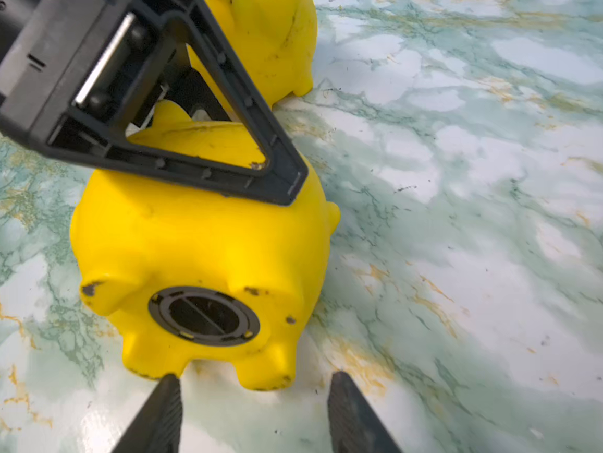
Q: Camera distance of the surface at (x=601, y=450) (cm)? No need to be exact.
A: 16 cm
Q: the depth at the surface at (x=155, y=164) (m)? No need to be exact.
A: 0.10 m
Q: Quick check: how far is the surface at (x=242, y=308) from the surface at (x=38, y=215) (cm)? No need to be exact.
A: 22 cm
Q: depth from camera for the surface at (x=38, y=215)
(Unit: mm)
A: 243 mm
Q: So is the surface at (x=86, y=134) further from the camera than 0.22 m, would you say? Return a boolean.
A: false
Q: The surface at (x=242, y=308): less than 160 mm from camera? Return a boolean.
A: true
